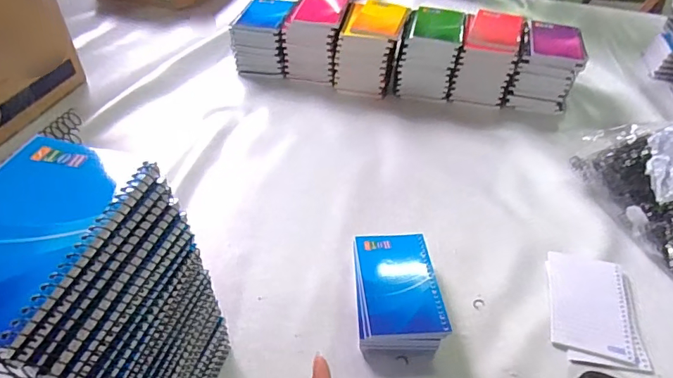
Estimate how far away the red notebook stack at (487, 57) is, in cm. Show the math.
Opposite edges: (500, 12), (476, 104)
Physical size ≈ 16.7 cm
Size in the image = √((500 − 476)² + (104 − 12)²) = 95 px
Focal length ≈ 440 px
Depth = focal length × physical size / size in the image = 440 × 16.7 / 95 = 77.3 cm
